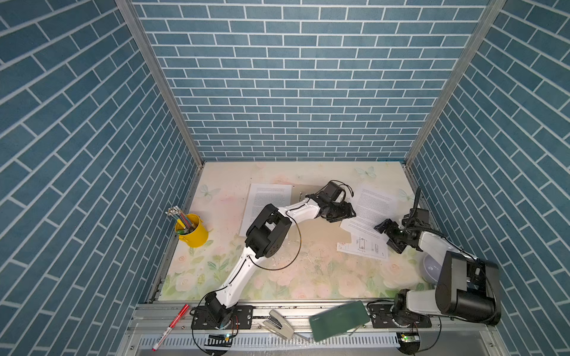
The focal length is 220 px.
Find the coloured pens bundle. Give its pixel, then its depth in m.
(175, 211), 0.828 m
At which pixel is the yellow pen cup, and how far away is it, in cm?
(190, 228), 83.9 cm
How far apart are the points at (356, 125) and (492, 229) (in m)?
0.679
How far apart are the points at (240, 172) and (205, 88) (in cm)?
44.4
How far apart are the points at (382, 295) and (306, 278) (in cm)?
28.4
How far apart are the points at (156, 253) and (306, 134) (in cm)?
86.1
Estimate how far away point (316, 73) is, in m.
0.898
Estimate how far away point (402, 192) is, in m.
1.122
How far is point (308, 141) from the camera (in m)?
1.174
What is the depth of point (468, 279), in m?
0.483
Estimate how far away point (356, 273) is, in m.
0.854
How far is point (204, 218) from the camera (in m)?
0.997
